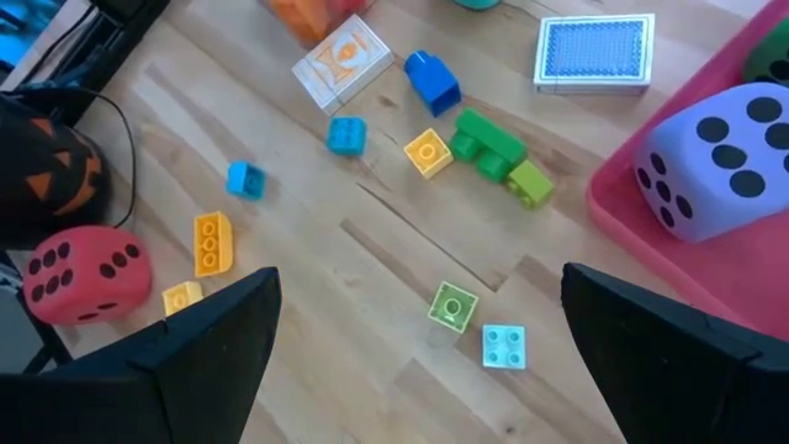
Query: vertically in the picture, does the green block near column 453, row 306 go down or up to reach the blue block near column 434, row 82?
Result: up
Query: Does the blue block near column 434, row 82 have a width above 50 millimeters? (yes/no)
Result: no
Query: Picture-wise, does getting the green block near column 453, row 306 to the yellow block near column 428, row 153 require moving it down or up?
Result: up
Query: The gripper's maximum opening is 10 millimeters. Is the green block near column 453, row 306 too wide to go between the fingers? (yes/no)
Result: yes
Query: In terms of width, is the yellow block near column 428, row 153 larger than 20 millimeters? (yes/no)
Result: yes
